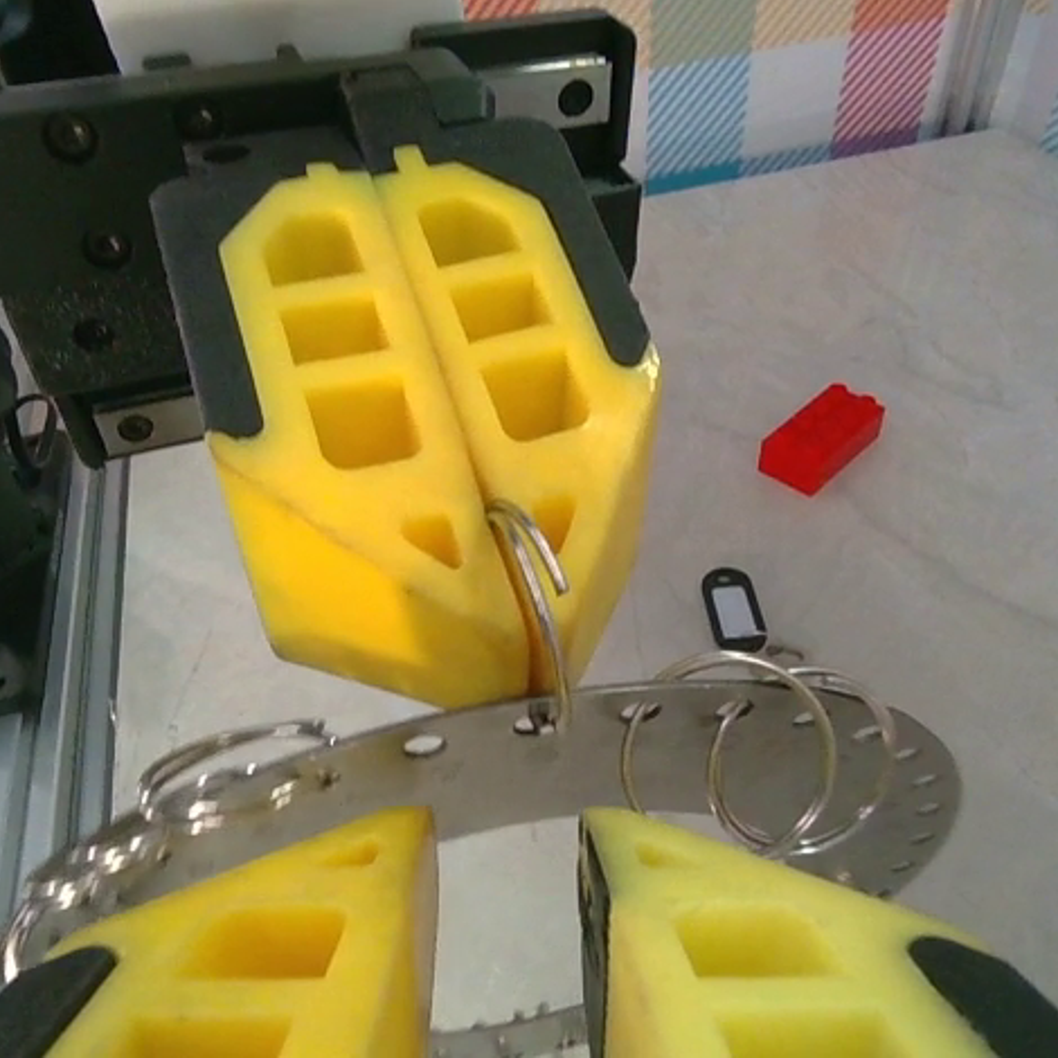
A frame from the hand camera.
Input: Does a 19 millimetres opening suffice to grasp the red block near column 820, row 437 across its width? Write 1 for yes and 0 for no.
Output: 0
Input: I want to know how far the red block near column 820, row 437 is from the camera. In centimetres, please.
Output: 43.4 centimetres
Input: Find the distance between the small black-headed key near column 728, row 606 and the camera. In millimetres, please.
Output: 384 millimetres
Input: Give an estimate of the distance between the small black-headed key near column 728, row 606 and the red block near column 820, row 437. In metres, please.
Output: 0.110 metres
